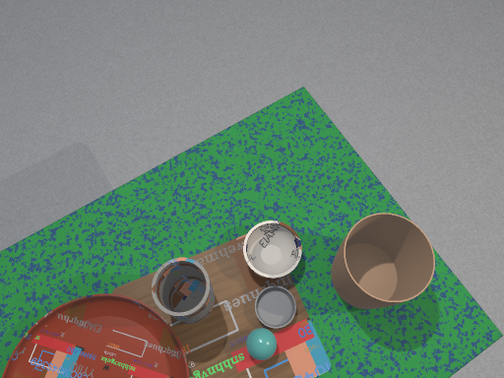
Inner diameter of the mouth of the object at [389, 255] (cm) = 11.1
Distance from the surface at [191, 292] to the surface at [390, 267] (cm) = 30.6
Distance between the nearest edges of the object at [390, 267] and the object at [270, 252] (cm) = 4.8
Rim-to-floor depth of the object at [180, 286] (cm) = 12.2
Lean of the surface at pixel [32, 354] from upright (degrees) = 64
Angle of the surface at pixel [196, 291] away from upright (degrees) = 90
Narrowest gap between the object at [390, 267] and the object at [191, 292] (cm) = 17.1
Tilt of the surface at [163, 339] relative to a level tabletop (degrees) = 25
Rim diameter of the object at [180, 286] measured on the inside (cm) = 6.3
